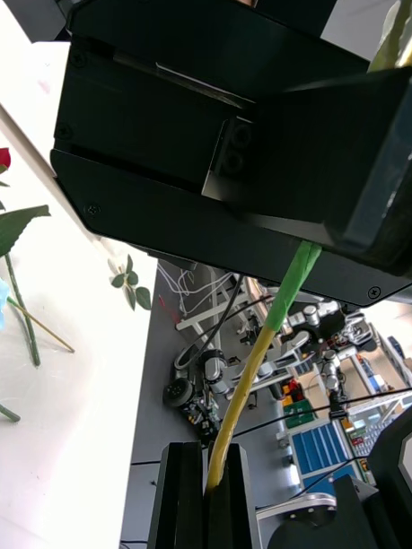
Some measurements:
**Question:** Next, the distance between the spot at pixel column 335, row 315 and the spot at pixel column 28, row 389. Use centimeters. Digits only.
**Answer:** 213.2

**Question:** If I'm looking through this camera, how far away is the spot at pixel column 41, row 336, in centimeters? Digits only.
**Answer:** 45.6

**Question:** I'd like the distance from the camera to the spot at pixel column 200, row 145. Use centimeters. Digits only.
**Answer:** 9.3

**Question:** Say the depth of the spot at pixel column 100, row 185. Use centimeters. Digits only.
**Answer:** 9.5

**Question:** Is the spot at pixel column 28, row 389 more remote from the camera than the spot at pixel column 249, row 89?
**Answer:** Yes

